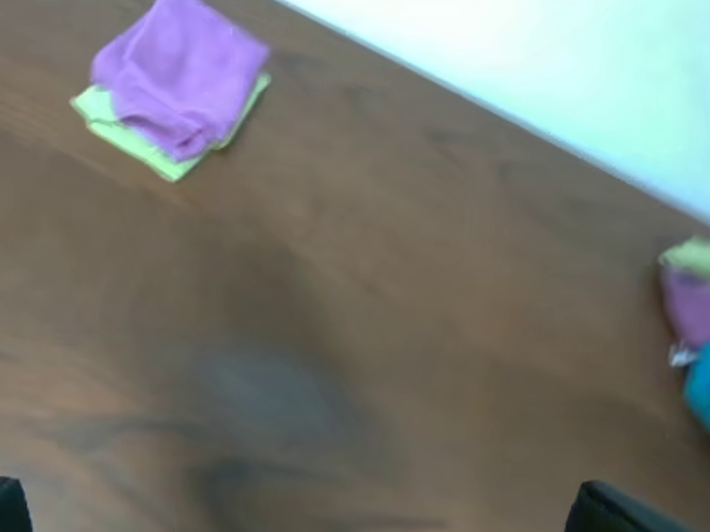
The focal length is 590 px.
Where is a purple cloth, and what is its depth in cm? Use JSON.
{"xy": [177, 67], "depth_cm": 53.2}
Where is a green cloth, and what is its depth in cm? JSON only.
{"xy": [94, 101], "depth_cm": 53.5}
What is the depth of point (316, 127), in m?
0.633
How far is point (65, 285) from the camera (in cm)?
45.8
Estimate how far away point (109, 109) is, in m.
0.531
